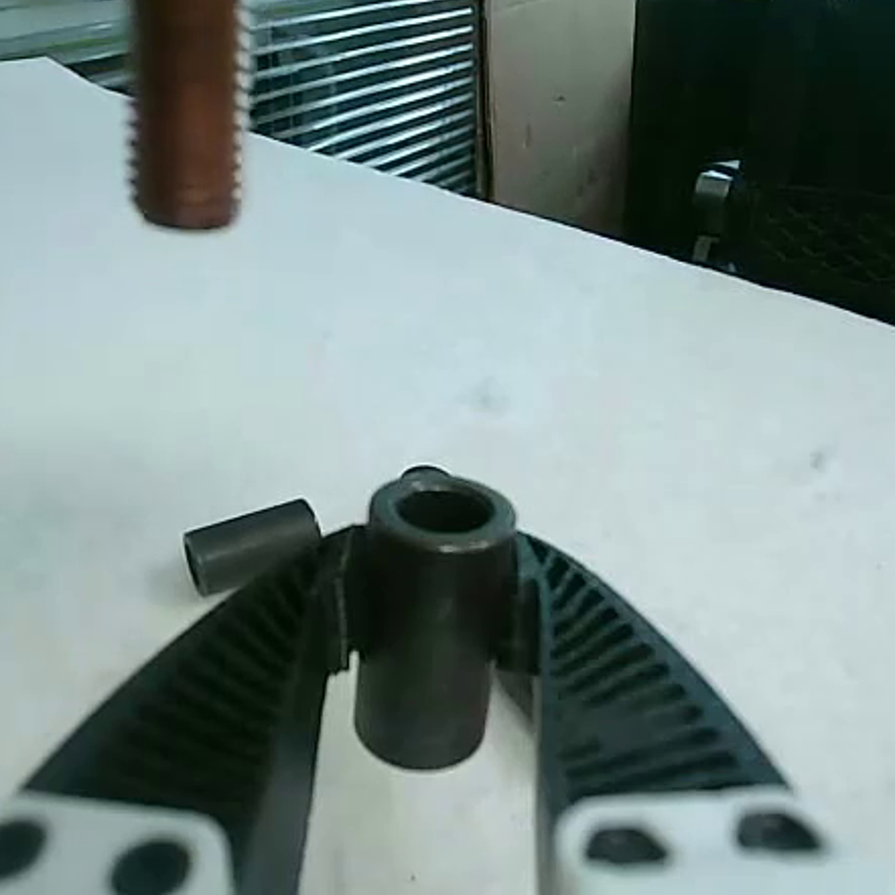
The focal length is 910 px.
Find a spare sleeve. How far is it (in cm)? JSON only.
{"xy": [250, 548], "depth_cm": 24.1}
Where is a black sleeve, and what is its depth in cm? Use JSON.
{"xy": [433, 632], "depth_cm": 11.9}
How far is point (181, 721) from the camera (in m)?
0.090
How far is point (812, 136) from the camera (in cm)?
73.8
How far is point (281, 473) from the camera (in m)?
0.292
